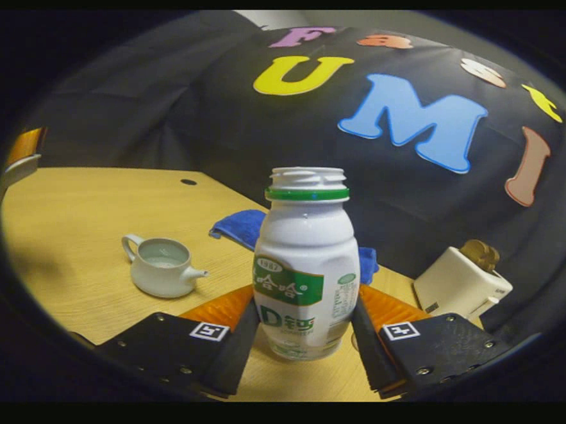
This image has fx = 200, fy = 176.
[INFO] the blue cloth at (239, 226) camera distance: 41 cm.
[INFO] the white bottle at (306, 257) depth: 8 cm.
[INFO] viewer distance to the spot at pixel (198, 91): 54 cm.
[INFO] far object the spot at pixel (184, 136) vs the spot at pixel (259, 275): The spot at pixel (184, 136).
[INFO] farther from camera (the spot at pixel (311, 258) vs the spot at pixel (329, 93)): The spot at pixel (329, 93).
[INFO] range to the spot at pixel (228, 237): 38 cm.
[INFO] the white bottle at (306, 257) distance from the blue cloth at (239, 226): 34 cm.
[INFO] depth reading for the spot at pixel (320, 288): 8 cm.
